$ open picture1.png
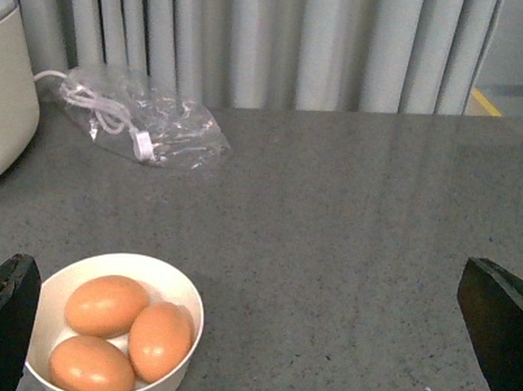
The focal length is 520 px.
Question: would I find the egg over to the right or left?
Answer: left

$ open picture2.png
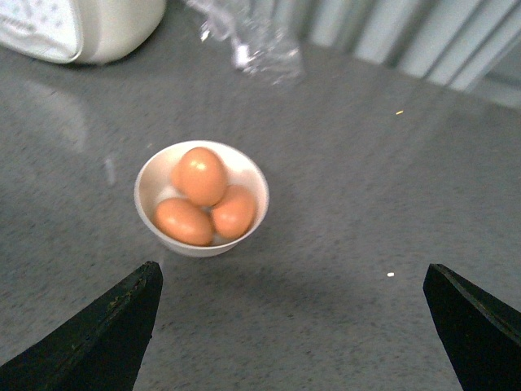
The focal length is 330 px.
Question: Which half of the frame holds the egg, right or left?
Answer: left

